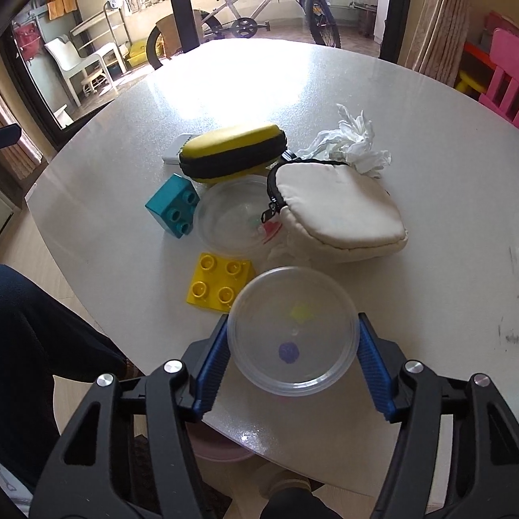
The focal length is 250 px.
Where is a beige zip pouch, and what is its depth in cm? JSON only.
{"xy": [339, 212], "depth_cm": 12.8}
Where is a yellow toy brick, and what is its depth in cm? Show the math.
Position in the image: (220, 286)
Opposite edges: (215, 311), (227, 257)
Apparent span = sqrt((227 - 215)**2 + (311 - 257)**2) = 55 px
True span ~ 3.1 cm
Depth = focal length * true span / apparent span = 250 * 3.1 / 55 = 14.1 cm
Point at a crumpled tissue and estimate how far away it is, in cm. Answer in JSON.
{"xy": [351, 140], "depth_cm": 16.0}
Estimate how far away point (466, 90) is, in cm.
79.1
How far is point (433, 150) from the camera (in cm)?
20.3
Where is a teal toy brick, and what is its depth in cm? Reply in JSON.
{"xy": [172, 206], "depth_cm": 14.3}
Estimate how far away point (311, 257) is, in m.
0.122
